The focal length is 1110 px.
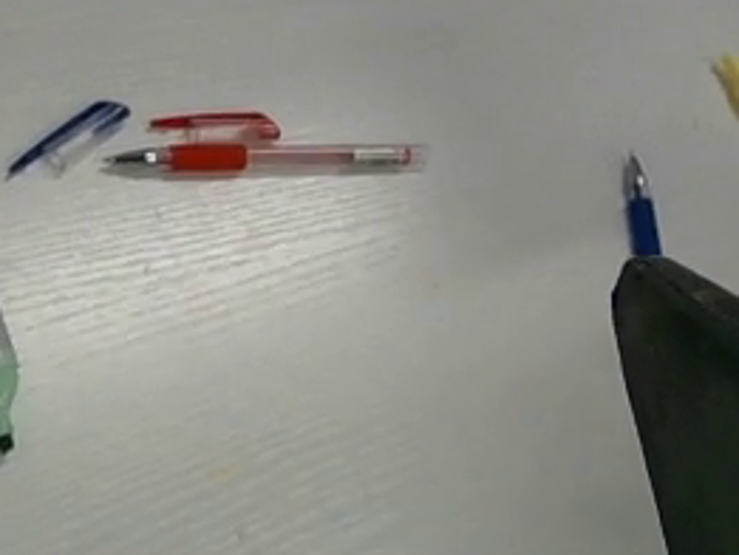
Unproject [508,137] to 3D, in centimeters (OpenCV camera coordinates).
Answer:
(6.1, -6.2, 48.7)

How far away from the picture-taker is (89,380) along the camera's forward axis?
37.9 centimetres

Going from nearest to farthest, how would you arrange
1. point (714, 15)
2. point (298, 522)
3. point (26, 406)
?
point (26, 406), point (298, 522), point (714, 15)

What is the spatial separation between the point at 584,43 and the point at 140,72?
219mm

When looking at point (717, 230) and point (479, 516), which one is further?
point (717, 230)

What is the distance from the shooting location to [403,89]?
18.60 inches

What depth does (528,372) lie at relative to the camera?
45.1 centimetres

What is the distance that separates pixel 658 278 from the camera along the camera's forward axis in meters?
0.138

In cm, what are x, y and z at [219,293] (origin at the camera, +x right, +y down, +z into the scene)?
(-5.6, 0.5, 40.9)

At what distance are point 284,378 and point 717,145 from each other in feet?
0.842

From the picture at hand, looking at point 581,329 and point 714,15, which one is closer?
point 581,329

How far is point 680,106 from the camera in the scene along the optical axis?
536 millimetres

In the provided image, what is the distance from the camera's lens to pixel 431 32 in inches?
19.26

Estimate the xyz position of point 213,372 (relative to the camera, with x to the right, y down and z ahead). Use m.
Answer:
(-0.056, 0.033, 0.399)

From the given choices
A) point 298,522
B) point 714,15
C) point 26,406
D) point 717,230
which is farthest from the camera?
point 714,15

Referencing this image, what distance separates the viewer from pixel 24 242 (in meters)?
0.385

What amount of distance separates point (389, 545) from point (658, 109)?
0.251 metres

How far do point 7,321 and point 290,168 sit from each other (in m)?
0.125

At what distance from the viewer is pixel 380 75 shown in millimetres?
471

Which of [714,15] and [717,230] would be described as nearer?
[717,230]

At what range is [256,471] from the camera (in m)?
0.394

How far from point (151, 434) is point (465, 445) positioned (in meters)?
0.121

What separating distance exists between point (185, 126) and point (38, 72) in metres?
0.059
